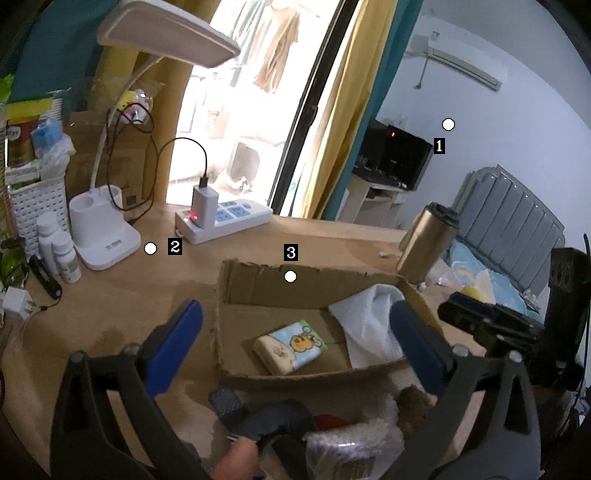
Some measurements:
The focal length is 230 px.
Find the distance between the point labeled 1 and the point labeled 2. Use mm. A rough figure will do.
2317 millimetres.
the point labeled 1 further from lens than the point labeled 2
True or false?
True.
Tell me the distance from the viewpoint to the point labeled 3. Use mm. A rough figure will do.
255 millimetres.
